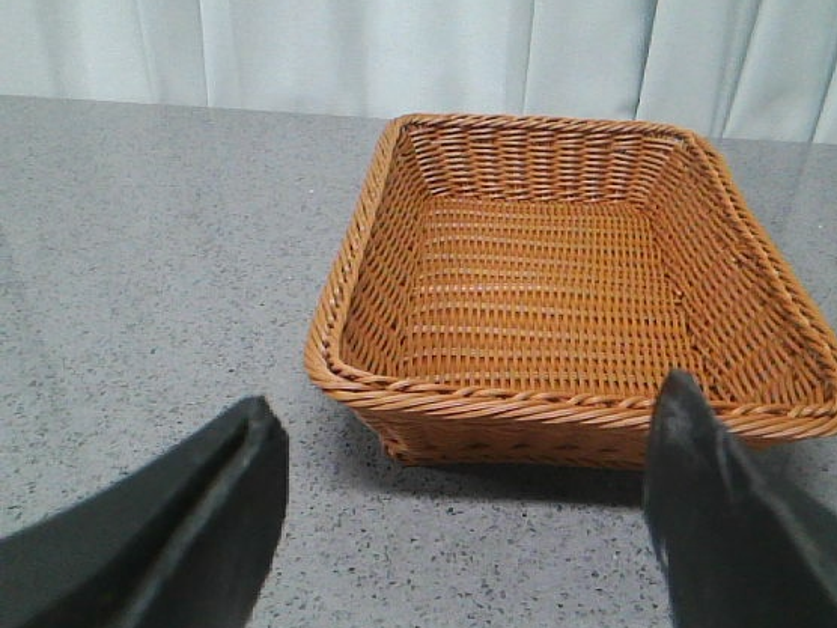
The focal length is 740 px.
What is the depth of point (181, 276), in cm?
48.3
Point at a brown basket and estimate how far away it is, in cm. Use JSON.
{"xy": [533, 262], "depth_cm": 50.2}
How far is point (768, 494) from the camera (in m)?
0.083
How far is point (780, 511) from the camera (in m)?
0.081
